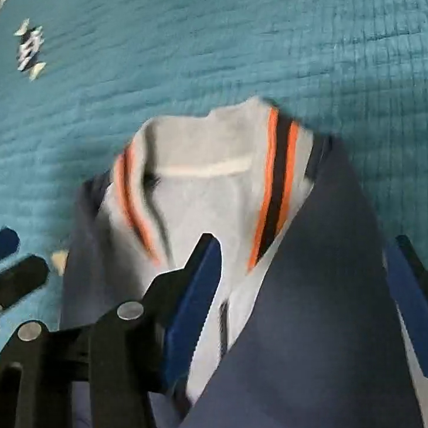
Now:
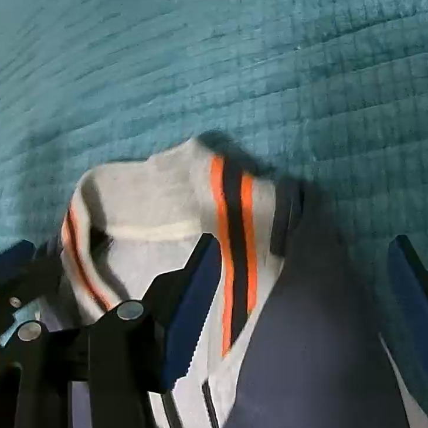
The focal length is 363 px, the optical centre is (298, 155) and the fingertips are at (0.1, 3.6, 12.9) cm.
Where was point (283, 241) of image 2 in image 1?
[314, 170]
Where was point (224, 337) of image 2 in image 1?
[253, 252]
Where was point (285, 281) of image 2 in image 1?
[310, 204]
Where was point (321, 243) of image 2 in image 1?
[340, 176]
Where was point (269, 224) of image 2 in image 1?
[306, 160]
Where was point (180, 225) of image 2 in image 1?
[230, 163]
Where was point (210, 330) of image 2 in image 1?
[239, 252]
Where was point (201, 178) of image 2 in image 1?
[258, 124]
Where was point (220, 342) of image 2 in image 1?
[248, 258]
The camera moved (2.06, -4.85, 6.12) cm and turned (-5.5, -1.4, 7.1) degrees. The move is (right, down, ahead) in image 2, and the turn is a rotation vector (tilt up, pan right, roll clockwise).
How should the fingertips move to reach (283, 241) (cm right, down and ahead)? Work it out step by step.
Same point in image 1: (314, 170)
Lens distortion: small
Corrected for the turn = (314, 170) rotated by (5.5, 1.4, -7.1) degrees = (322, 133)
Parallax in y = 133 − 241 = -108 px
Pixels from centre = 133 − 155 = -22 px
Depth = (focal length × move down − pixels from centre × move ahead) / parallax = (363 × (-4.85) − (-22) × 6.12) / (-108) = (-1760.55 − (-134.64)) / (-108) = -1625.91 / (-108) = 15.1 cm
Right of the camera = (x − centre x) × depth / focal length = (283 − 298) × 15.1 / 363 = -0.6 cm
Down from the camera = (y − centre y) × depth / focal length = (241 − 155) × 15.1 / 363 = 3.6 cm
Offset = (right, down, depth) − fingertips = (-0.6, 3.6, 15.1) − (0.1, 3.6, 12.9) = (-0.7, 0.0, 2.2) cm
Between the fingers? no
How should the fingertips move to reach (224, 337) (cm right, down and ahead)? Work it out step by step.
Same point in image 1: (253, 252)
Lens distortion: too large to triangulate
Estimated depth ≈ 16.1 cm
Right of the camera ≈ -3.7 cm
Down from the camera ≈ 9.0 cm
Offset = (right, down, depth) − fingertips = (-3.7, 9.0, 16.1) − (0.1, 3.6, 12.9) = (-3.8, 5.4, 3.2) cm
Between the fingers? no
